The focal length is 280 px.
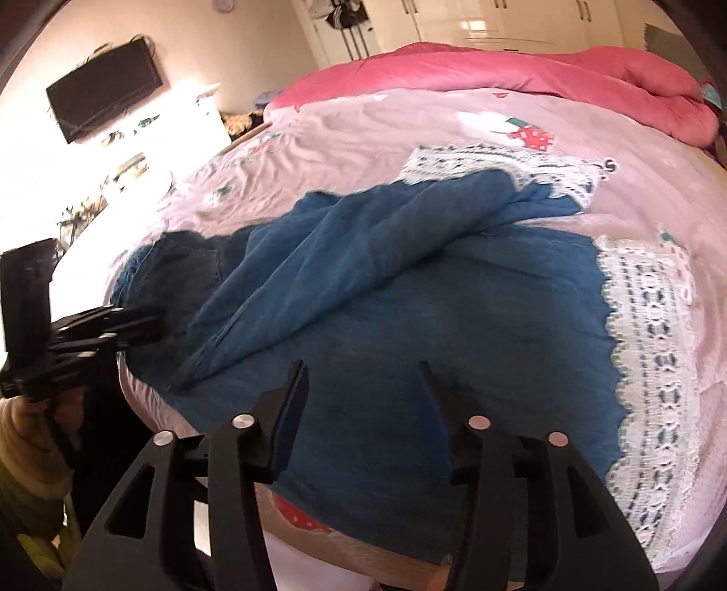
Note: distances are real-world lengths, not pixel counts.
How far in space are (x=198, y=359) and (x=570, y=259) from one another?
0.253 meters

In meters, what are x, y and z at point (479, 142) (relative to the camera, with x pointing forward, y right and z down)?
(0.293, 0.151, -0.200)

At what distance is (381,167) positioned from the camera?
310 mm

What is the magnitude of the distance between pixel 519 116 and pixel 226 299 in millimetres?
483

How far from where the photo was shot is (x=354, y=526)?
9.2 centimetres

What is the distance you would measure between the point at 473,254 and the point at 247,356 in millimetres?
155

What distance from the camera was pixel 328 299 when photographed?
0.164 metres

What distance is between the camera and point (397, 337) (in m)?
0.143

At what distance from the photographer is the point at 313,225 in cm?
18.8

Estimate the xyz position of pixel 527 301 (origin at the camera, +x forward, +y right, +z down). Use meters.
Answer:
(0.131, 0.090, 0.001)

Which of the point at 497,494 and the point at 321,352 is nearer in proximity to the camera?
the point at 497,494

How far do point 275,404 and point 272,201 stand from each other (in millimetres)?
314

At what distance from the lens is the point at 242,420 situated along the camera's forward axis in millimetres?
74

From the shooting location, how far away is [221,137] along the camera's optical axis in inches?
55.01

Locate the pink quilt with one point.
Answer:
(523, 73)

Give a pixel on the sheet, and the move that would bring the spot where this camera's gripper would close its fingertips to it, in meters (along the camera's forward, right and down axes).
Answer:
(341, 150), offset (0.253, -0.031, -0.263)

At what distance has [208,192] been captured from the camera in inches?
18.17

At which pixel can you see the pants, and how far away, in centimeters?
(409, 318), 14.7 centimeters

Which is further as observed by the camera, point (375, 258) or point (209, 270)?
point (209, 270)

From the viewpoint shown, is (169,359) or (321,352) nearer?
(321,352)
